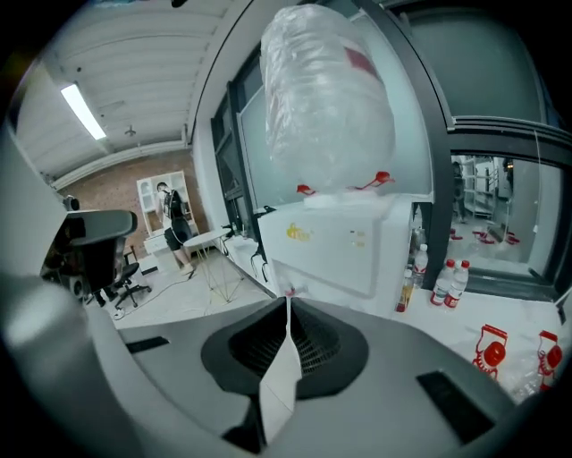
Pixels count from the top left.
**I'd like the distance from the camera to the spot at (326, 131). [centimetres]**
About 17.1 cm.

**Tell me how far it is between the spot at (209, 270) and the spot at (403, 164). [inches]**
It's about 106.1 in.

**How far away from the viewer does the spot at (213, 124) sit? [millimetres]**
Its depth is about 2108 mm.

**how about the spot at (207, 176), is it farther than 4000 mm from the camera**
Nope

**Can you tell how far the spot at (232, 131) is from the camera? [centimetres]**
Somewhere near 147.6 cm.

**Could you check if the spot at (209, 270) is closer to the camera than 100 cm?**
Nope

